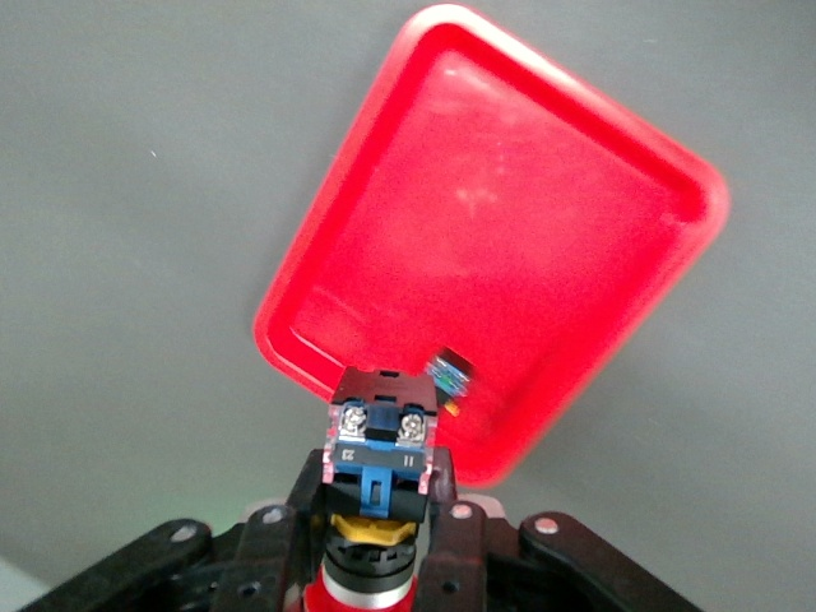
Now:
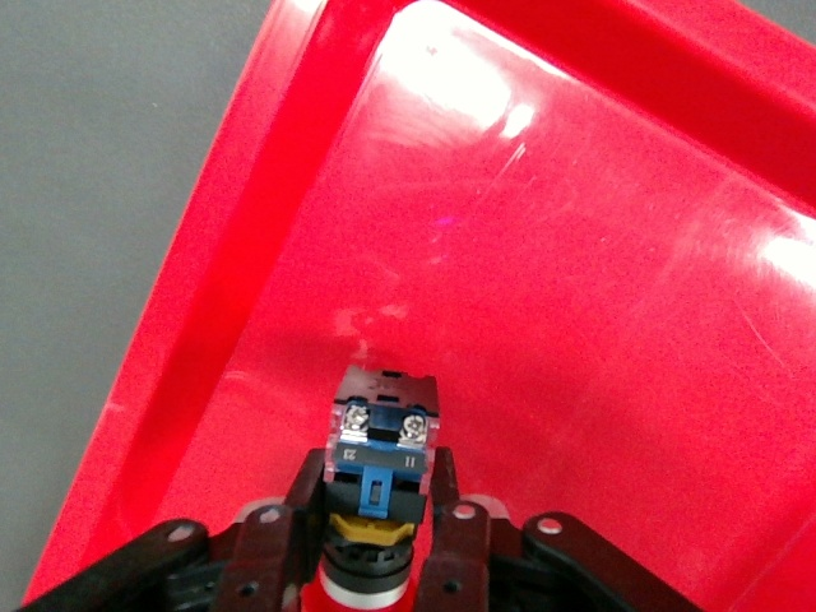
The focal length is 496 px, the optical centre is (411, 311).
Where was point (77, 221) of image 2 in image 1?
[291, 137]
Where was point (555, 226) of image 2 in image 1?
[502, 147]
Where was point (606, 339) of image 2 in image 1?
[522, 200]
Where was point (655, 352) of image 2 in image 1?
[544, 206]
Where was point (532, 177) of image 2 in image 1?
[492, 125]
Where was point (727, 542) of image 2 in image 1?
[576, 300]
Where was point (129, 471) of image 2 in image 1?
[311, 248]
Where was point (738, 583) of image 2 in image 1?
[580, 321]
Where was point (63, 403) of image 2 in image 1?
[275, 223]
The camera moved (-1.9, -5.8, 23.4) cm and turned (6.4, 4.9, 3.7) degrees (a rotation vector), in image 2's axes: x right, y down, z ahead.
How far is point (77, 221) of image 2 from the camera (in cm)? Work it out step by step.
Same point in image 1: (291, 137)
Lens distortion: small
With the camera's turn undone = (291, 137) rotated by (-6.4, -4.9, -3.7) degrees = (240, 203)
Parallax in x = 240 - 77 = 163 px
Pixels from centre = 240 - 411 = -171 px
Depth = (focal length * move right - pixels from centre * move ahead) / parallax = (496 * (-1.9) - (-171) * 23.4) / 163 = (-942.4 - (-4001.4)) / 163 = 3059 / 163 = 18.8 cm
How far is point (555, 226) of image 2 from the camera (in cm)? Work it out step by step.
Same point in image 1: (502, 147)
Lens distortion: small
With the camera's turn undone = (502, 147) rotated by (-6.4, -4.9, -3.7) degrees = (448, 204)
Parallax in x = 448 - 555 = -107 px
Pixels from centre = 448 - 411 = 37 px
Depth = (focal length * move right - pixels from centre * move ahead) / parallax = (496 * (-1.9) - 37 * 23.4) / (-107) = (-942.4 - 865.8) / (-107) = -1808.2 / (-107) = 16.9 cm
